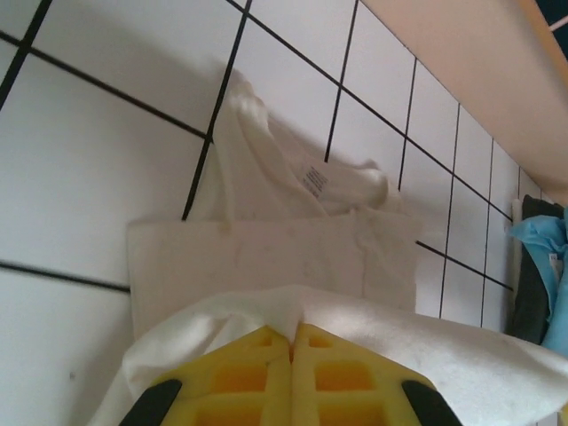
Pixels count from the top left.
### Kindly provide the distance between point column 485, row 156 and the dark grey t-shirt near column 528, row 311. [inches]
8.3

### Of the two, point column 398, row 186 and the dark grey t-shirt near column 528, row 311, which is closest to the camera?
point column 398, row 186

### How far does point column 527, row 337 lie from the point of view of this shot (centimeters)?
44.6

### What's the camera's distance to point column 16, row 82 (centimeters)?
16.3

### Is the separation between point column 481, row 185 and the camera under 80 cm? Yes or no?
Yes.

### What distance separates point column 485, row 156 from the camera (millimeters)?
472

